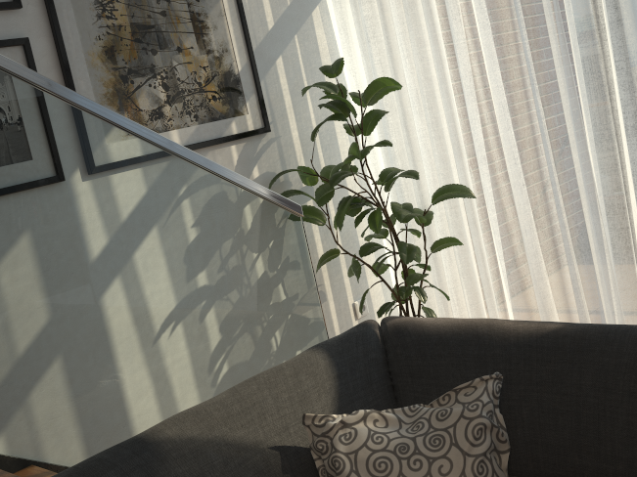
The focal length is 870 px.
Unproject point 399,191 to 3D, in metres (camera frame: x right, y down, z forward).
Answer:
(0.36, -0.21, 3.84)

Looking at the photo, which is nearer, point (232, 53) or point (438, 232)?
point (232, 53)

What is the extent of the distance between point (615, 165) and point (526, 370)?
170 cm

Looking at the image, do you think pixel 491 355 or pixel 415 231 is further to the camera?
pixel 415 231

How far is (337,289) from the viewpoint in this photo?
3.94m

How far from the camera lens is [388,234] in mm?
4007

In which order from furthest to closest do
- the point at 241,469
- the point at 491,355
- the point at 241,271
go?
1. the point at 241,271
2. the point at 491,355
3. the point at 241,469

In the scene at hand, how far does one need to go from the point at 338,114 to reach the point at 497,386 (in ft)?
6.51

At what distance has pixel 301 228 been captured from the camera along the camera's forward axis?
2.24 metres

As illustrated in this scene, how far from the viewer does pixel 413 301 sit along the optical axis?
3.99 m

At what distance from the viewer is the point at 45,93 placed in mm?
1774

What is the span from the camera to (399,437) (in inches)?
65.2

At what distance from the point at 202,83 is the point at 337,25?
776mm

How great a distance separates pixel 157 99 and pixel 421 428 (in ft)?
6.67

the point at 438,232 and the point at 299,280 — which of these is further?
the point at 438,232

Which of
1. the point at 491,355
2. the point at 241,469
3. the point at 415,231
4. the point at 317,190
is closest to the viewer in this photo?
the point at 241,469

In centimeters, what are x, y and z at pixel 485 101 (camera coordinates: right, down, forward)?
(69, -57, 353)

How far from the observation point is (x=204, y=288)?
6.65ft

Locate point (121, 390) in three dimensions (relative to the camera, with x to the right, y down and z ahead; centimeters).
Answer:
(-42, 32, 187)

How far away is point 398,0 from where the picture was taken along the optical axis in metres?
3.62

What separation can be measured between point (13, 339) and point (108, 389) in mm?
237

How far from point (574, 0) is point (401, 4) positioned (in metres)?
0.80

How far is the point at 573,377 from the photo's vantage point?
64.2 inches
